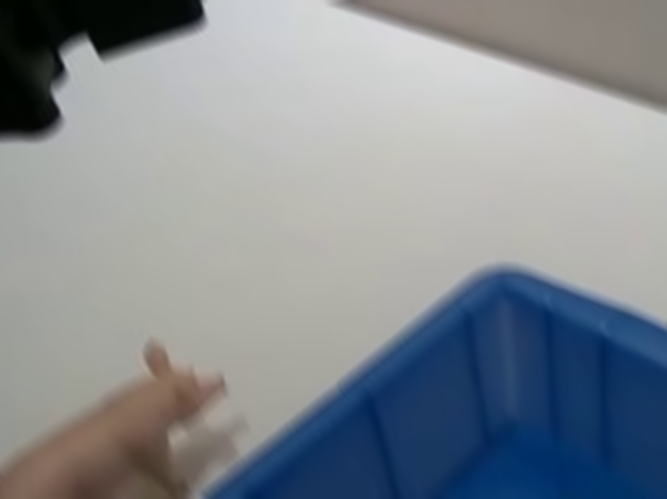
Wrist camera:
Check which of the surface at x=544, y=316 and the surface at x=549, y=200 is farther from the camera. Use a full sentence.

When the surface at x=544, y=316 and the surface at x=549, y=200 are compared by camera distance, the farther is the surface at x=549, y=200.

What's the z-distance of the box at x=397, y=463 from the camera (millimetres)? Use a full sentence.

The z-distance from the camera to the box at x=397, y=463 is 300 millimeters.

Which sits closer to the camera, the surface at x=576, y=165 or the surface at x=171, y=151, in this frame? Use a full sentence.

For the surface at x=576, y=165 versus the surface at x=171, y=151, closer to the camera is the surface at x=576, y=165.

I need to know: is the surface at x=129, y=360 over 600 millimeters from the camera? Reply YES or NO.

NO

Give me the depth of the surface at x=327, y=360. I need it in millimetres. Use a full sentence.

Looking through the camera, the surface at x=327, y=360 is about 404 millimeters away.

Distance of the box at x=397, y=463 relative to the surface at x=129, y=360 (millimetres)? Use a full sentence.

The direct distance between the surface at x=129, y=360 and the box at x=397, y=463 works out to 176 millimeters.

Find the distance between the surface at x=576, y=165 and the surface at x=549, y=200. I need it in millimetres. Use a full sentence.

The actual distance between the surface at x=576, y=165 and the surface at x=549, y=200 is close to 33 millimeters.

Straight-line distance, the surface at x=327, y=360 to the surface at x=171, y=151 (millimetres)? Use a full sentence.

The distance of the surface at x=327, y=360 from the surface at x=171, y=151 is about 217 millimeters.

